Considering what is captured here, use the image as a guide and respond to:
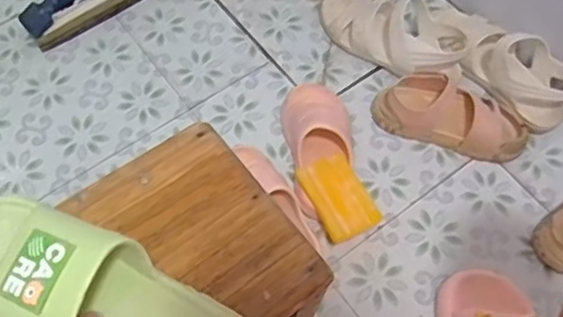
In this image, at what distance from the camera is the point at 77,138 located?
862 millimetres

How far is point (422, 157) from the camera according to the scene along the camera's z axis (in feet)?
2.93

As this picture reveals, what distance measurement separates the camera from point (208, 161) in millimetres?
577

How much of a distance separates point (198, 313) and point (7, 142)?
0.51m

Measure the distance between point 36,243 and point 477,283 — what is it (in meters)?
0.54

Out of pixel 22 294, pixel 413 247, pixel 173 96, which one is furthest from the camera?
pixel 173 96

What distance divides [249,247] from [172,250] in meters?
0.07

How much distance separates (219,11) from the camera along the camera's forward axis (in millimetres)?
999

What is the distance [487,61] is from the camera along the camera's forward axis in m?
0.94

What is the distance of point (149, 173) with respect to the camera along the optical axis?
57.0 cm

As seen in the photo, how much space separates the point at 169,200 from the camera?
0.56m

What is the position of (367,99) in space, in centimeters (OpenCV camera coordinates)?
(13.0, -8.9, 93.8)

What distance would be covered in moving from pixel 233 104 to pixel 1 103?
0.34m

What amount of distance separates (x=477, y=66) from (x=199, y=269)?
0.61 m

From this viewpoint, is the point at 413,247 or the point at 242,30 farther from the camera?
the point at 242,30

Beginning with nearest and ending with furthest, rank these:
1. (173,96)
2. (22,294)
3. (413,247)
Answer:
(22,294)
(413,247)
(173,96)

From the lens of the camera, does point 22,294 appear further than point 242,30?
No

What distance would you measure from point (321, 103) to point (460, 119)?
0.20 meters

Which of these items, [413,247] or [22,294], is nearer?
[22,294]

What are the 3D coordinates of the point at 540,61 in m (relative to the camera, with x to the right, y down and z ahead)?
(0.390, -0.145, 0.949)

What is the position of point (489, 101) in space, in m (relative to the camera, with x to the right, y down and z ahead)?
(0.296, -0.081, 0.893)

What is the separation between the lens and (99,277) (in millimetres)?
486

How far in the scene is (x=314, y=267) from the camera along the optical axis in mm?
532
